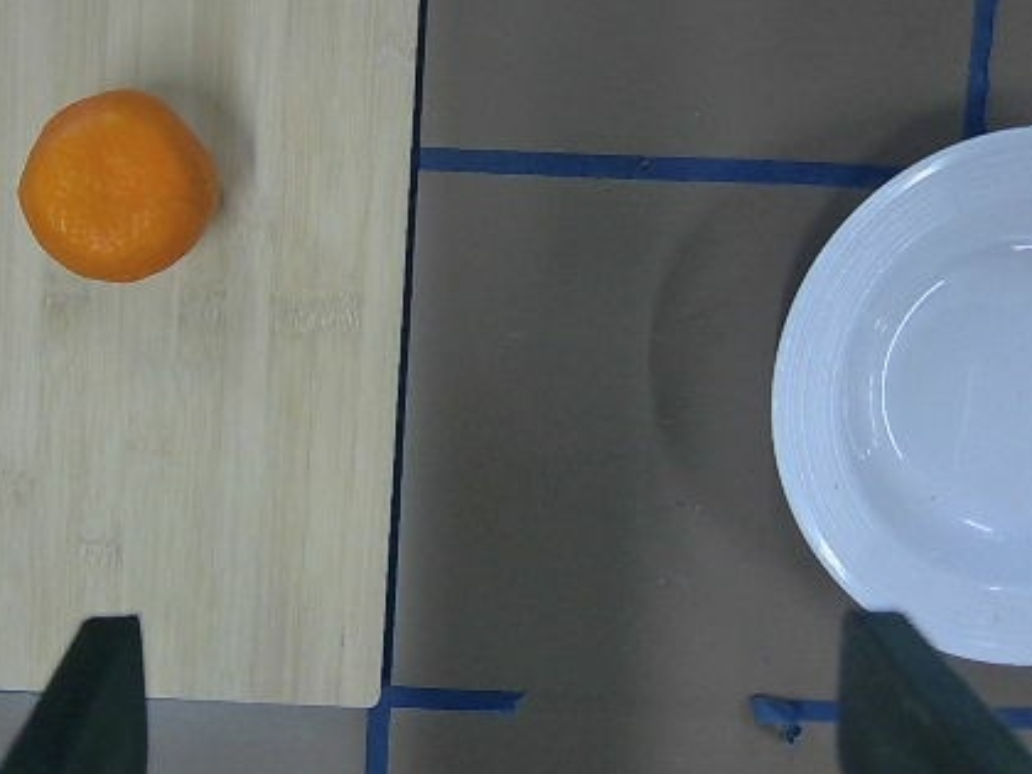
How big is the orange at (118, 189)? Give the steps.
Actual size ≈ 7.1 cm
Opposite edges: (55, 113), (177, 261)
Size in the image = sqrt((177 - 55)^2 + (261 - 113)^2) = 192 px
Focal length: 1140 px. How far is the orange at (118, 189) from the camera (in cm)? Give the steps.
Depth = focal length * actual size / size in the image = 1140 * 7.1 / 192 = 42.2 cm
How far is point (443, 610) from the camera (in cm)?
50.2
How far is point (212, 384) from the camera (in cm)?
48.6
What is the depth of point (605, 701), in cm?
50.6
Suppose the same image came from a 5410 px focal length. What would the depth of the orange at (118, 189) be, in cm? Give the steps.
Depth = focal length * actual size / size in the image = 5410 * 7.1 / 192 = 200.1 cm
